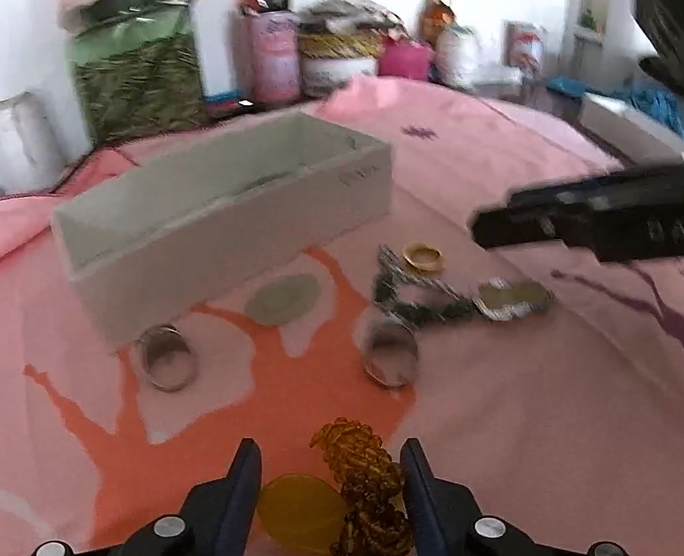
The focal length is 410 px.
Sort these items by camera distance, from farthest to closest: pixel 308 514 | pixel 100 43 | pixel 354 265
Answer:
pixel 100 43 → pixel 354 265 → pixel 308 514

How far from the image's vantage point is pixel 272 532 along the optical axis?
0.097 meters

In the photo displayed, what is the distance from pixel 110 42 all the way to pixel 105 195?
0.171 m

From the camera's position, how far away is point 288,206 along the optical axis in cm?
20.2

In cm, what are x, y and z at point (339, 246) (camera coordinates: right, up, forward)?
(-0.1, 1.7, 22.8)

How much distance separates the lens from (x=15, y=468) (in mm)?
120

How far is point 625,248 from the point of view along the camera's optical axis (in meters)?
0.104

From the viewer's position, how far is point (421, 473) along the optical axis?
93mm

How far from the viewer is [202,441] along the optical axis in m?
0.137

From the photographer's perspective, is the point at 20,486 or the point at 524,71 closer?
the point at 20,486

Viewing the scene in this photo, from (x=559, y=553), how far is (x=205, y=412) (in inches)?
5.16

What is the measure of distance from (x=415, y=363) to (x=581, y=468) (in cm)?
8.1

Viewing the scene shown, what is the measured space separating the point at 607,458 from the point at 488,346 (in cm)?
7.2

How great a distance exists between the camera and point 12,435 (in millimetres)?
133

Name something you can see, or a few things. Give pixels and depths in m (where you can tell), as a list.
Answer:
- amber bead bracelet (361, 506)
- amber pendant (294, 512): 0.100 m

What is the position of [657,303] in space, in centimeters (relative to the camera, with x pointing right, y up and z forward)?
(18.7, -0.6, 19.1)

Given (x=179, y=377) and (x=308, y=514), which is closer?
(x=308, y=514)

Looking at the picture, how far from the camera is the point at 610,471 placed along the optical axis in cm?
11.9
